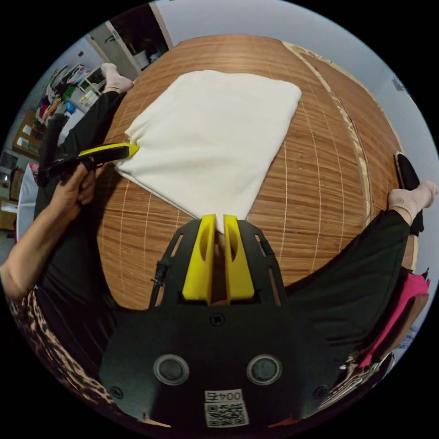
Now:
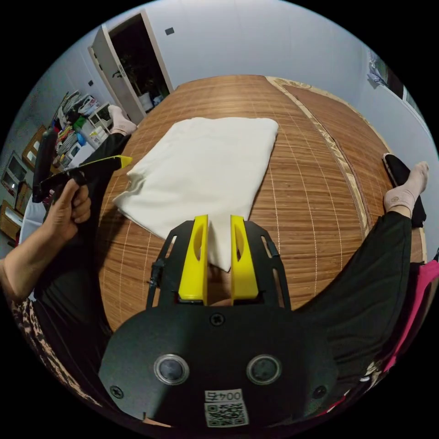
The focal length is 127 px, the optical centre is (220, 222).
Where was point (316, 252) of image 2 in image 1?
[319, 230]
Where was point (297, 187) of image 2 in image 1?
[310, 160]
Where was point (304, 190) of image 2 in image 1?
[316, 165]
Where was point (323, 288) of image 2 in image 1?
[320, 266]
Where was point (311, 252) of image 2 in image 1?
[314, 230]
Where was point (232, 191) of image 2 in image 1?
[242, 155]
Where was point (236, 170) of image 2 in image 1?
[248, 132]
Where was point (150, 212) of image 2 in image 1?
[149, 175]
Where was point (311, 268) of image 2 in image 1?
[312, 245]
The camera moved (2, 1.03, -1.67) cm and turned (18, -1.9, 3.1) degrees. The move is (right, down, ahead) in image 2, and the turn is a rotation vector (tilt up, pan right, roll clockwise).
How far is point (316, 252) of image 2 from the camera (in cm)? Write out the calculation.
In image 1: (319, 230)
Lens distortion: too large to triangulate
Estimated depth ≈ 22.3 cm
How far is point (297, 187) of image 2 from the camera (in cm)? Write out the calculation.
In image 1: (310, 160)
Lens distortion: too large to triangulate
Estimated depth ≈ 27.9 cm
